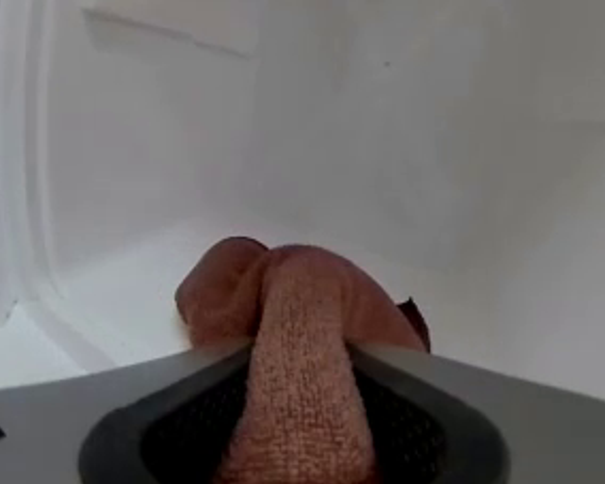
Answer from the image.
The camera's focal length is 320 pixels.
distance between pixel <160, 109> and the cabinet at <469, 24>	20.1 cm
depth at the cabinet at <469, 24>	15.8 cm
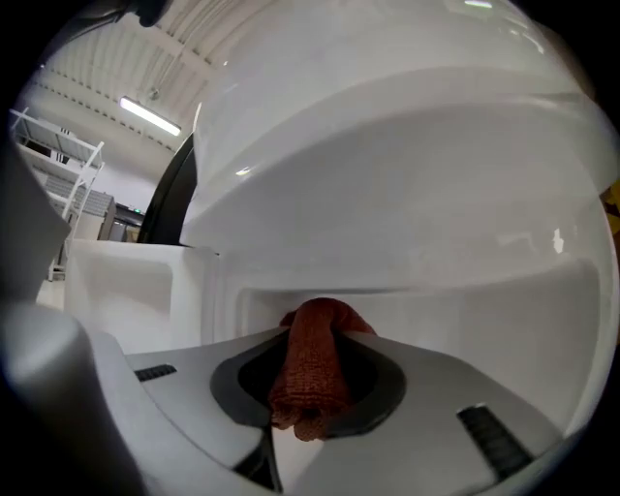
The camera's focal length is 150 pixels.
distance between pixel <353, 332> and pixel <186, 307>	12.7 cm
depth at the rust-red cloth at <308, 373>	6.1 cm
